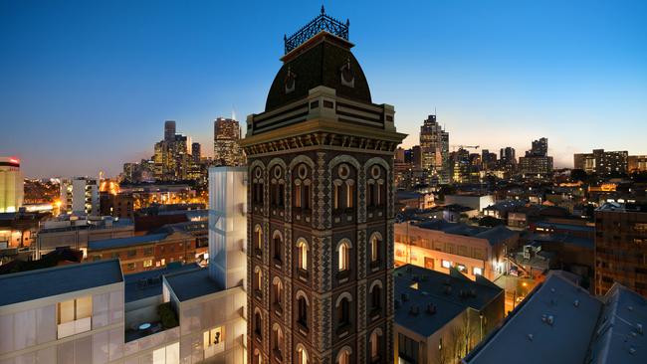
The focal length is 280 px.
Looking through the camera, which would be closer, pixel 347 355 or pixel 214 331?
pixel 347 355

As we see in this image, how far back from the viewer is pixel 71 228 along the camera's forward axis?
67.0 meters

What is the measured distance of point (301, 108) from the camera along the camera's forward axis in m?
20.5

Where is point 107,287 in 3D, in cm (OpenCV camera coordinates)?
(-1676, 824, 2194)

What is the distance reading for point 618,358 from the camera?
1598cm

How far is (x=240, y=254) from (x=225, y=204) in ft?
17.6

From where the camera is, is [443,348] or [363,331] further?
[443,348]

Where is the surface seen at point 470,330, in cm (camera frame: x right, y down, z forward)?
(1617, 1639, 3106)

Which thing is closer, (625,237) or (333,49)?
(333,49)

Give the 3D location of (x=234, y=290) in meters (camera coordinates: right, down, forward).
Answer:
(-8.93, 10.92, 28.27)

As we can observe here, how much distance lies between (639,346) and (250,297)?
28.3 m

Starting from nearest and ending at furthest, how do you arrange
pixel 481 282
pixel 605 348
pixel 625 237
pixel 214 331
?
1. pixel 605 348
2. pixel 214 331
3. pixel 481 282
4. pixel 625 237

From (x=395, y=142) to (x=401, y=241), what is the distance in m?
54.3

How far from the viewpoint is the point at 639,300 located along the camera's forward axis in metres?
25.0

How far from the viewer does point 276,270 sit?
23.2 m

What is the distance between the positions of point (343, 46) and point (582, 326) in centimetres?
3015

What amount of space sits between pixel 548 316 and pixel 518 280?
102 ft

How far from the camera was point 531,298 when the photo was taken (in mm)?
26500

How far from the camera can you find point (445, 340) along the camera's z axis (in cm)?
2834

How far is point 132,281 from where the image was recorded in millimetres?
34938

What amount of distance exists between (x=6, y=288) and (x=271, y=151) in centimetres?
2187

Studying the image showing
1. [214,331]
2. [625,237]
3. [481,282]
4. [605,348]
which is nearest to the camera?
[605,348]

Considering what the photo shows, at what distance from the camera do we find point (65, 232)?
207 ft
